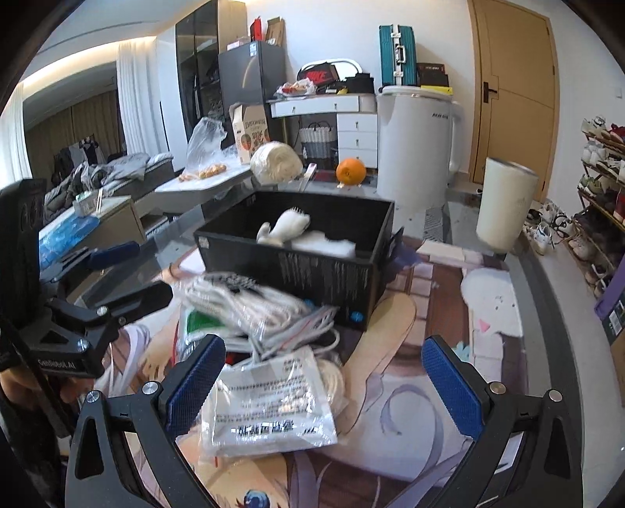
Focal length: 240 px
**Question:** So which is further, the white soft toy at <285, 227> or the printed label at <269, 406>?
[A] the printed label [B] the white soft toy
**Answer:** [B] the white soft toy

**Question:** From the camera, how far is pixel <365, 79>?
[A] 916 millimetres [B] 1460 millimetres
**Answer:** [B] 1460 millimetres

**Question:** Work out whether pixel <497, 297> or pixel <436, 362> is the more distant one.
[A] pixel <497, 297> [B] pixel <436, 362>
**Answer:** [A] pixel <497, 297>

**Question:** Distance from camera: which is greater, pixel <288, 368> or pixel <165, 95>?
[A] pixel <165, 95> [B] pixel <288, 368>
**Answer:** [A] pixel <165, 95>

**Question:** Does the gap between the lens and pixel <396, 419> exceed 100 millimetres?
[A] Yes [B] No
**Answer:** [A] Yes

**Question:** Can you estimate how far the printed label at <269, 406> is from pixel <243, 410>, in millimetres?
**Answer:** 18 millimetres

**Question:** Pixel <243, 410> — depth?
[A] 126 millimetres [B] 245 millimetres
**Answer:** [A] 126 millimetres

